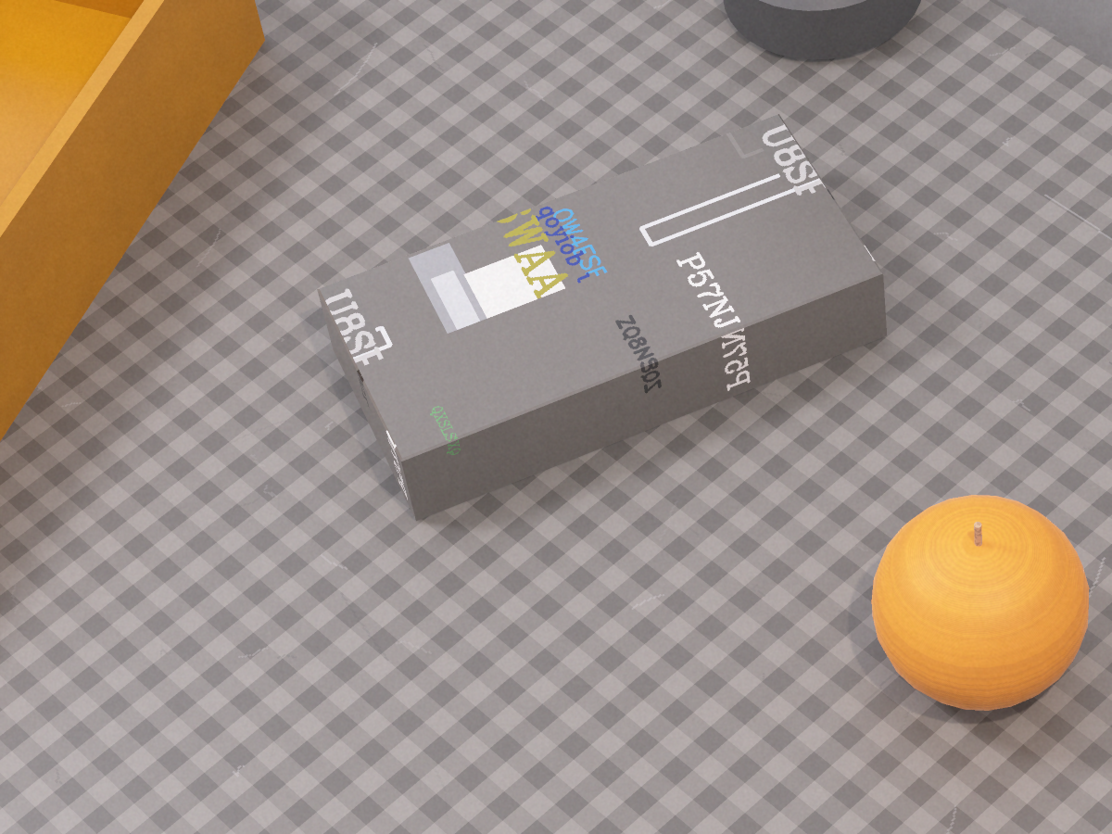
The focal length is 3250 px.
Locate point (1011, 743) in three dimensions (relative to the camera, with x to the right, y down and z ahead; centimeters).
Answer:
(15.3, 11.0, 109.1)

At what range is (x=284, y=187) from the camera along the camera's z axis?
1.294 m

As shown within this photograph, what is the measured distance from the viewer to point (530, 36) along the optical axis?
133.1cm

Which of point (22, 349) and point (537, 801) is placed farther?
point (22, 349)

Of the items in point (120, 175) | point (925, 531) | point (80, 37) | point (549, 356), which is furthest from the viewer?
point (80, 37)

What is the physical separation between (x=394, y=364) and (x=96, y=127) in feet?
0.518

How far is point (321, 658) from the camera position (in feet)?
3.763

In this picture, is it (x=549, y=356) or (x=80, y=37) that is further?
(x=80, y=37)

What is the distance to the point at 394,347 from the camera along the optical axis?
1.185m

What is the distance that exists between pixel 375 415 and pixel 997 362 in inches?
9.03

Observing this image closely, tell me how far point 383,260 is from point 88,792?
0.255m

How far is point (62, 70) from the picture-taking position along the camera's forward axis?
134.7 centimetres

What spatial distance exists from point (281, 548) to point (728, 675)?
17.5 cm

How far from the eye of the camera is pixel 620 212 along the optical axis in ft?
3.982

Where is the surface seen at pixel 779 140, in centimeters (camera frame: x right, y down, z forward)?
(8.5, -10.5, 122.7)

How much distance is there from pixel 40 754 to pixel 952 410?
350mm

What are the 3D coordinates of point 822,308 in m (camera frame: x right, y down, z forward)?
(0.097, -0.040, 1.181)

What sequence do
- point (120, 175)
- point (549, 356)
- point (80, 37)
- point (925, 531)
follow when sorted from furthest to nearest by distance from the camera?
point (80, 37)
point (120, 175)
point (549, 356)
point (925, 531)

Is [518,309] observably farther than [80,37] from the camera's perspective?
No

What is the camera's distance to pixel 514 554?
116.5 centimetres

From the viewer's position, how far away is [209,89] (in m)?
1.314

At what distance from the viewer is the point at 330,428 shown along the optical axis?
1213 mm
